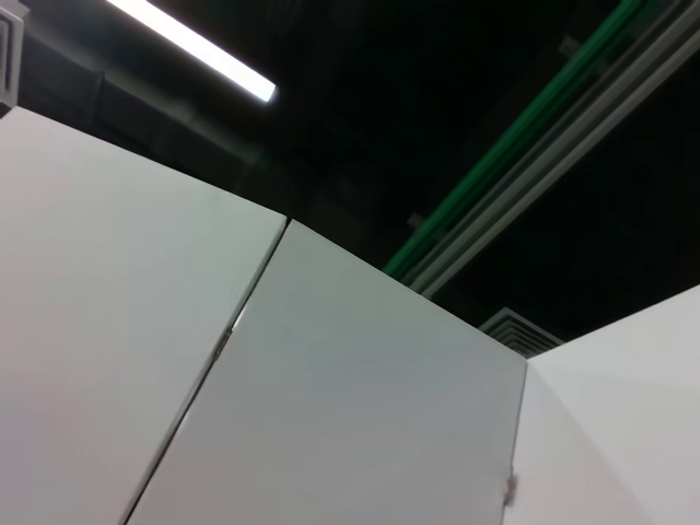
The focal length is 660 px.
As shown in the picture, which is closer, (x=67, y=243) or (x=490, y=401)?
(x=67, y=243)

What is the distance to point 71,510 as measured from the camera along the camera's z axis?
2.061 ft

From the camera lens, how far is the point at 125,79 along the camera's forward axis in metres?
2.881

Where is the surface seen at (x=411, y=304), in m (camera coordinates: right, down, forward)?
(0.078, 0.056, 0.945)

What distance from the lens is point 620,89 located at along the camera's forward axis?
2.115 metres

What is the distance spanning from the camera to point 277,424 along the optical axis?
75.9cm

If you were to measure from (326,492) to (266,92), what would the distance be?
2.171 m

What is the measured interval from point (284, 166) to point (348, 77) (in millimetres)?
649

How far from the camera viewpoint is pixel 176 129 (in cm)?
309.4

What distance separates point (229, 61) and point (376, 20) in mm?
600

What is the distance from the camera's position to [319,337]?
2.779ft

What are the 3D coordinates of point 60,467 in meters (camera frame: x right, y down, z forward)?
(-0.286, 0.195, 0.645)

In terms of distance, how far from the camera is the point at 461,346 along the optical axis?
945 mm

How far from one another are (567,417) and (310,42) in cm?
209.2

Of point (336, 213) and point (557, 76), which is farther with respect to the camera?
point (336, 213)

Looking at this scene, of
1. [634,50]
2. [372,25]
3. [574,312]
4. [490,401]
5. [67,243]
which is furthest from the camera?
[574,312]

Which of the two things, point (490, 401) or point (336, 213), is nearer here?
point (490, 401)

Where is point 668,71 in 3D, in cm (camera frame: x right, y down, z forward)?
(93.5, -58.2, 201.0)

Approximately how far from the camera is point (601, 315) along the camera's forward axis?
298.9 cm

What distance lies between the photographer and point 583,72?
2.209m

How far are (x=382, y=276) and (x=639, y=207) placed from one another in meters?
1.855

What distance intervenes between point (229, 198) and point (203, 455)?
0.352 metres

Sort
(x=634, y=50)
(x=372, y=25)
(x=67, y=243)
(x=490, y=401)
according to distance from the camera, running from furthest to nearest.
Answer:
(x=372, y=25) → (x=634, y=50) → (x=490, y=401) → (x=67, y=243)
